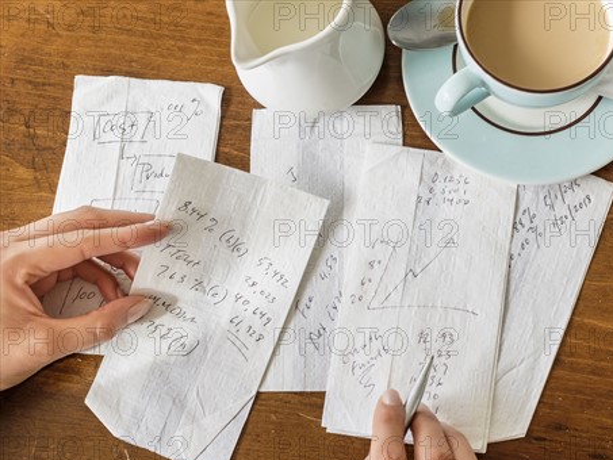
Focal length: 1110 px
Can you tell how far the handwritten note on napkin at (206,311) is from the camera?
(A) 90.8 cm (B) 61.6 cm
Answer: (B) 61.6 cm
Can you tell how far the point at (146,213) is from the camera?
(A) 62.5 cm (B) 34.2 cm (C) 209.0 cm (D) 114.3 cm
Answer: (A) 62.5 cm
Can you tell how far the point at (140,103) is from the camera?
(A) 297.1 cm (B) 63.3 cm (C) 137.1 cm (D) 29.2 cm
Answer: (B) 63.3 cm
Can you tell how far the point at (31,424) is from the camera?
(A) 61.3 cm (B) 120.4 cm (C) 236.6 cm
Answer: (A) 61.3 cm
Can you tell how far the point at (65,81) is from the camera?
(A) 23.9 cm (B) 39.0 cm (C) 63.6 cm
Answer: (C) 63.6 cm
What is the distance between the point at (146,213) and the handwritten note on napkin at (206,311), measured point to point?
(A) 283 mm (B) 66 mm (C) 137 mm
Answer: (B) 66 mm
